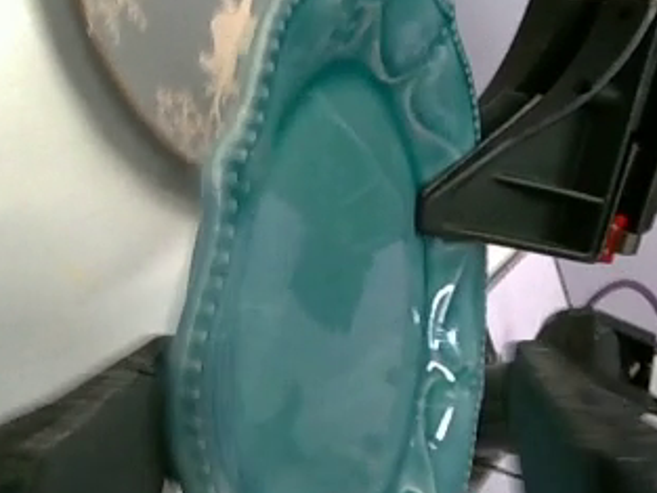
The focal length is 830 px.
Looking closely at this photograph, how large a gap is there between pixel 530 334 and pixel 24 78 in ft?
1.68

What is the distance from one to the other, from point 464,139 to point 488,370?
29.7 centimetres

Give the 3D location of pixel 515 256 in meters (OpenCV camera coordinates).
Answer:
(0.171, 0.010, 0.744)

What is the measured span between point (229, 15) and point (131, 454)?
1.245 feet

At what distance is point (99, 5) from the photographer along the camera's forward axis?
381 millimetres

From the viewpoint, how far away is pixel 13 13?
35.9cm

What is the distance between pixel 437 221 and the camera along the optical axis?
0.27 metres

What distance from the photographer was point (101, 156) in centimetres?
38.3

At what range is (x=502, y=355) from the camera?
26.79 inches

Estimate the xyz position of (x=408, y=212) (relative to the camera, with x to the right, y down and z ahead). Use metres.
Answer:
(0.026, -0.011, 0.267)

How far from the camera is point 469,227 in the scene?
0.910ft

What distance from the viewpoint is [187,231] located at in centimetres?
41.8

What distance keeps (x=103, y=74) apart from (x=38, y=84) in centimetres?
3.8

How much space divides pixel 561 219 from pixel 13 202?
0.22m

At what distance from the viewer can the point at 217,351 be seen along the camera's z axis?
0.461 ft

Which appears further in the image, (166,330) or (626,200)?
(166,330)

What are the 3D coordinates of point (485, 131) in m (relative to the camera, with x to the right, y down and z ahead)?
(0.055, -0.040, 0.286)

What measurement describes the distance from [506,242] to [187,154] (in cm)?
17.8

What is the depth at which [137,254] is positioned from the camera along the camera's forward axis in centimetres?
39.0
